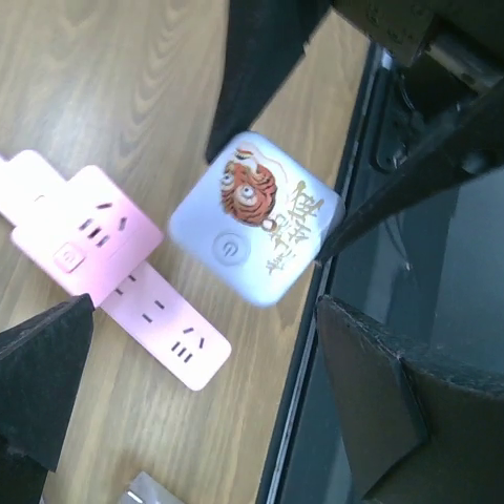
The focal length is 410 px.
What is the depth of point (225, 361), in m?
0.33
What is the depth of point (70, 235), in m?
0.22
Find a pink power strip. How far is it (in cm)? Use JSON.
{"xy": [81, 230], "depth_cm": 22.1}
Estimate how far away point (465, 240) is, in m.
0.44
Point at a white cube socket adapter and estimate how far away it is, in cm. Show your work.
Position in the image: (257, 215)
Edge pixels: (203, 177), (310, 261)
Size in pixels = √((310 - 203)² + (261 - 177)²) = 136 px
Real size ≈ 5.4 cm
Distance from the camera = focal length × real size / size in pixels = 410 × 5.4 / 136 = 16.3 cm
